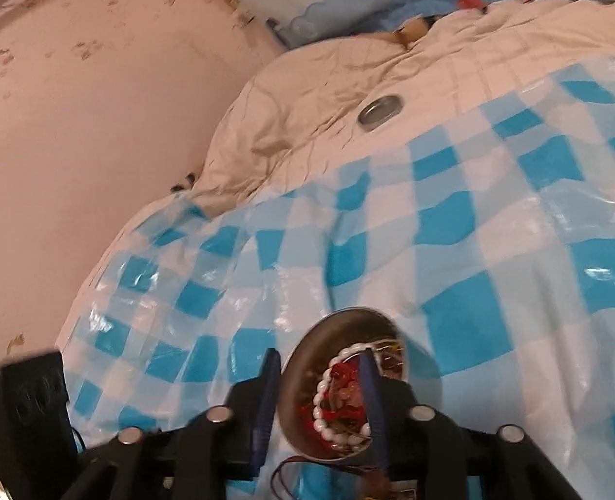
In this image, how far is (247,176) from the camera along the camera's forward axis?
2.288 ft

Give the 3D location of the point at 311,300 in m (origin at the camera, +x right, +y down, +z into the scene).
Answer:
(0.004, 0.044, 0.257)

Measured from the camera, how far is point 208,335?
0.320 metres

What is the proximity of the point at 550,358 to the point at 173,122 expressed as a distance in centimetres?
108.2

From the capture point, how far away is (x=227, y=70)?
1.028m

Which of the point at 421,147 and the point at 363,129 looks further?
the point at 363,129

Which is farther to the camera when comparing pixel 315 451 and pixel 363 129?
pixel 363 129

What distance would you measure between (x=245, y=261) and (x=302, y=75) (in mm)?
688

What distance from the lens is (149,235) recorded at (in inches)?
19.10

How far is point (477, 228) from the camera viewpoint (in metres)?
0.203

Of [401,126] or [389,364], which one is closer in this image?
[389,364]

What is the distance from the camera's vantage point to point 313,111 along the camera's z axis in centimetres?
71.9

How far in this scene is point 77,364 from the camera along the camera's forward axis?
13.73 inches

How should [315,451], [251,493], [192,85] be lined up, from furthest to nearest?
1. [192,85]
2. [251,493]
3. [315,451]

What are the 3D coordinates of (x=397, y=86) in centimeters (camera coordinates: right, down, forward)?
(18.7, -35.8, 56.0)

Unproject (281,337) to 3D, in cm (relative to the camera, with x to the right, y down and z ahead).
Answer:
(-2.3, 7.6, 25.4)

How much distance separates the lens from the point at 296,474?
0.568ft

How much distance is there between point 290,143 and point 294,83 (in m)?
0.217

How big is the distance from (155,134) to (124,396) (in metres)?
0.811

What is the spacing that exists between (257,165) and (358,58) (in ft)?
1.437

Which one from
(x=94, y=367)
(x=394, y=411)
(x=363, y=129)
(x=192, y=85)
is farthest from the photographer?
(x=192, y=85)

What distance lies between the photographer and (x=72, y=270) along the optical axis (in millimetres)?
631

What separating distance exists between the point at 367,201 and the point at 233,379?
0.763 ft
